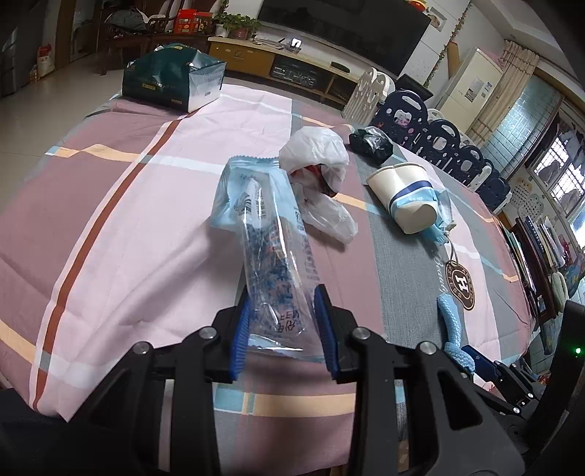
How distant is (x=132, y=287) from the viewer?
121 millimetres

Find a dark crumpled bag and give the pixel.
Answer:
[371,143]

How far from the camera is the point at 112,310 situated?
10.8 centimetres

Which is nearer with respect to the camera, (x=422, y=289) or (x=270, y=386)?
(x=270, y=386)

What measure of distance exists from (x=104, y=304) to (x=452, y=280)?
0.370 metres

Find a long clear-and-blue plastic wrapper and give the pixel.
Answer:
(263, 234)

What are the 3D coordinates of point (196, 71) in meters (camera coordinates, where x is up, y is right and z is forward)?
(0.217, -0.116, 0.224)

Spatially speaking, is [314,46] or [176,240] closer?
[176,240]

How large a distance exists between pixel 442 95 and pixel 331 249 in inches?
117.15

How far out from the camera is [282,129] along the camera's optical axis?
304 millimetres

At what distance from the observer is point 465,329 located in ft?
0.630

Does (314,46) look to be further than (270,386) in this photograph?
Yes

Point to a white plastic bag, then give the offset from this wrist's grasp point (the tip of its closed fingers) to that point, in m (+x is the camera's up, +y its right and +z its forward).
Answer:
(322,172), offset (0.088, 0.034, 0.054)

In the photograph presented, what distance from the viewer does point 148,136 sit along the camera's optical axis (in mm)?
211

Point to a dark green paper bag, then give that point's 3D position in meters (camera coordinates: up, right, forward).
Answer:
(172, 77), at (0.217, -0.152, 0.225)

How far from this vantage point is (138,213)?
154 millimetres

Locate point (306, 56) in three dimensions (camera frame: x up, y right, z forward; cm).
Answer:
(174.5, 22.7, 168.8)

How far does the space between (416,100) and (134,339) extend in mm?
1650

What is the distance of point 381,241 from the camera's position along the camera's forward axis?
0.746ft

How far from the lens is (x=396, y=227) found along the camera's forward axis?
25.2 cm

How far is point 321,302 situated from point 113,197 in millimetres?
185
